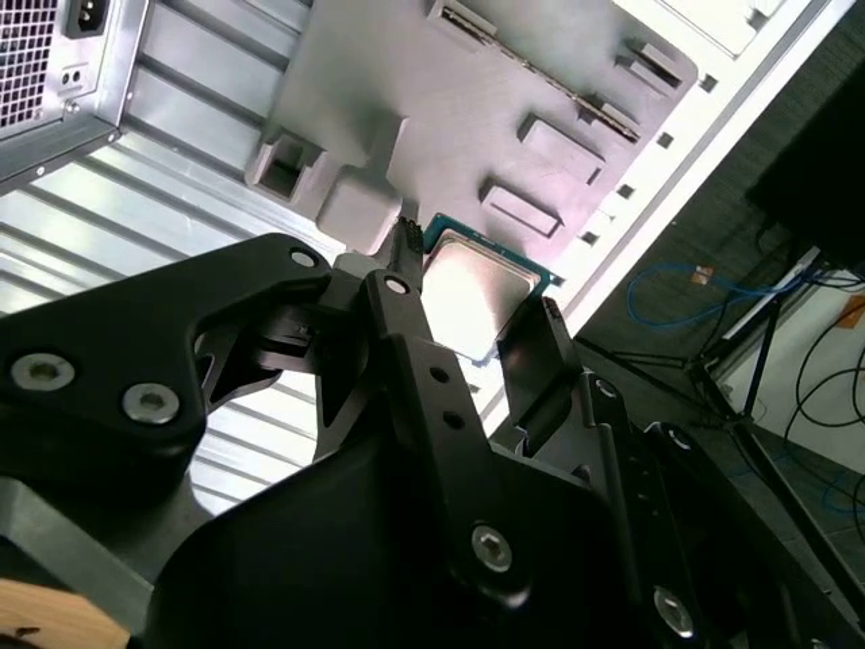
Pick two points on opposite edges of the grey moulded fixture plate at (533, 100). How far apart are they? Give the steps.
Actual size ~ 24.0 cm
Edge pixels: (274, 108), (653, 138)
Apparent size = sqrt((653 - 274)**2 + (138 - 108)**2) = 380 px
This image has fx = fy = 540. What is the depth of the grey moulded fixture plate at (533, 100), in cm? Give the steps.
Distance = focal length * actual size / apparent size = 540 * 24.0 / 380 = 34.1 cm
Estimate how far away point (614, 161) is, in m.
0.347
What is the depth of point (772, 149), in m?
1.164
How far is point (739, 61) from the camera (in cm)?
32.3
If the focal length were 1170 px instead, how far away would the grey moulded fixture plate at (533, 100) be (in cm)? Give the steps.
Distance = focal length * actual size / apparent size = 1170 * 24.0 / 380 = 73.9 cm
